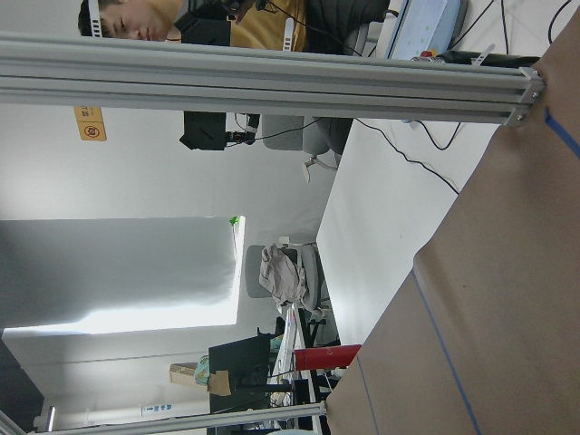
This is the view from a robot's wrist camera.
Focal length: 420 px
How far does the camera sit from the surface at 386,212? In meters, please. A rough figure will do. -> 1.16 m
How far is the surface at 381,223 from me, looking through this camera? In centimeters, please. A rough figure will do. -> 120 cm
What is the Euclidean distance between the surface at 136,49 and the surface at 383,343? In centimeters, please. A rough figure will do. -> 80 cm
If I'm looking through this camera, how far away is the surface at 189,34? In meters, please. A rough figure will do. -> 1.01 m
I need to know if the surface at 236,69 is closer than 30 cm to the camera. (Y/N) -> N
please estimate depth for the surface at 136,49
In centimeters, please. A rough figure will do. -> 40 cm
